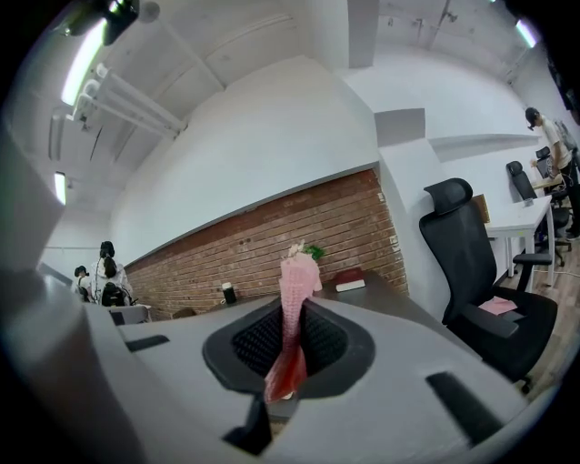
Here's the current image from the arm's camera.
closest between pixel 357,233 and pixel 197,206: pixel 357,233
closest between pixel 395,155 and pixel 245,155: pixel 395,155
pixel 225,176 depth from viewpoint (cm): 98.9
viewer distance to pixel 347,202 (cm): 89.7
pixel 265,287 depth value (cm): 102.5
